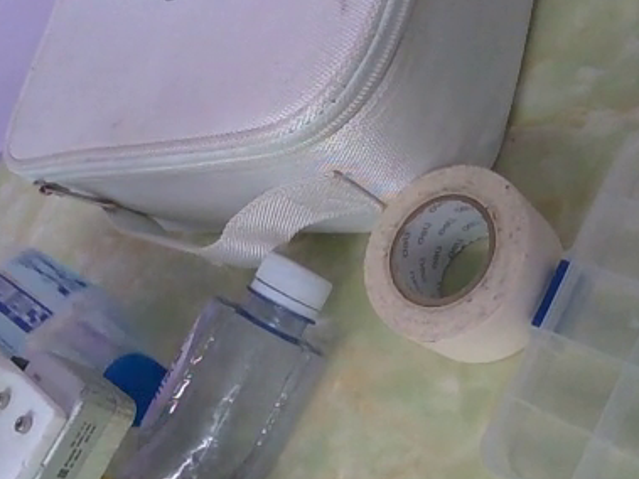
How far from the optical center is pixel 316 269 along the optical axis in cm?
31.8

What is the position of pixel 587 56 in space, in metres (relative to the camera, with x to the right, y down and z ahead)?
(0.108, -0.074, 0.265)

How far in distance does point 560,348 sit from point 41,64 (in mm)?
307

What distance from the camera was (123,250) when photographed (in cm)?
43.2

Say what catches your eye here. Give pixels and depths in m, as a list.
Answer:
- blue cap (139, 382): 0.333 m
- white zip case (265, 39): 0.244 m

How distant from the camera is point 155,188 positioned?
29.5 centimetres

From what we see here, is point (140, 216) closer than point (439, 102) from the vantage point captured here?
No

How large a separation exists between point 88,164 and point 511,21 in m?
0.192

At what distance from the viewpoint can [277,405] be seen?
0.904 ft

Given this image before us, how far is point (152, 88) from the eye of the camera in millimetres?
286

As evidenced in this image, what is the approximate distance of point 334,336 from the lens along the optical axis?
11.61 inches

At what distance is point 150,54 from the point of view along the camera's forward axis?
300 millimetres

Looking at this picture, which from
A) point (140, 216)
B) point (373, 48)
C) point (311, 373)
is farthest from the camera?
point (140, 216)

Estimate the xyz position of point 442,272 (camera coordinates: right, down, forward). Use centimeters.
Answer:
(4.9, 1.3, 26.0)

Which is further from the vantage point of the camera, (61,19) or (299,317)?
(61,19)

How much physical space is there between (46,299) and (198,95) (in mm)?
160

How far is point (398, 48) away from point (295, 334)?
0.389 ft

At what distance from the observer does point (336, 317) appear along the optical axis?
0.979 feet
